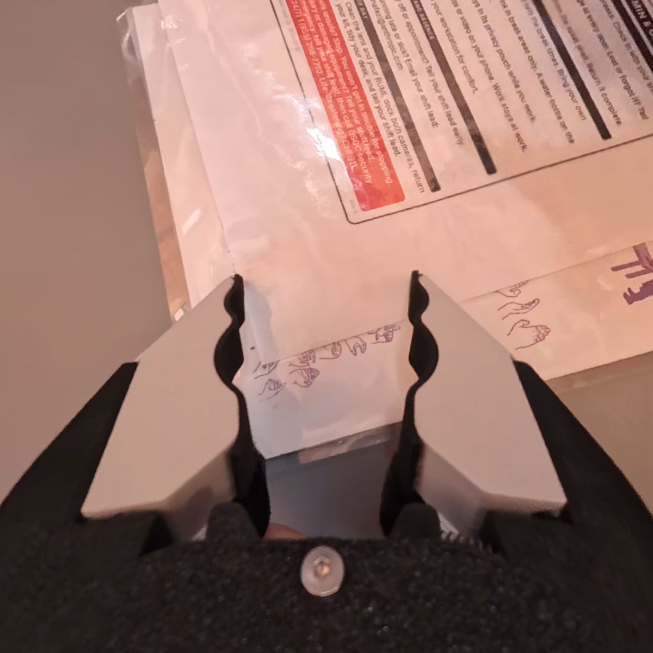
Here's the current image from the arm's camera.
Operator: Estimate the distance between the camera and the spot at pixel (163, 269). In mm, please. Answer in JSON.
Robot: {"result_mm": 156}
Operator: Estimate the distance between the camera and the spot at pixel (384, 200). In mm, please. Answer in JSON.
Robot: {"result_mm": 160}
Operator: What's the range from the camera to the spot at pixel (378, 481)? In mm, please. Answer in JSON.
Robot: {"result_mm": 143}
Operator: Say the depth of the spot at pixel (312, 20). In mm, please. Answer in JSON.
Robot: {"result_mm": 175}
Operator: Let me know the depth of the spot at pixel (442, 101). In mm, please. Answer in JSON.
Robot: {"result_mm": 168}
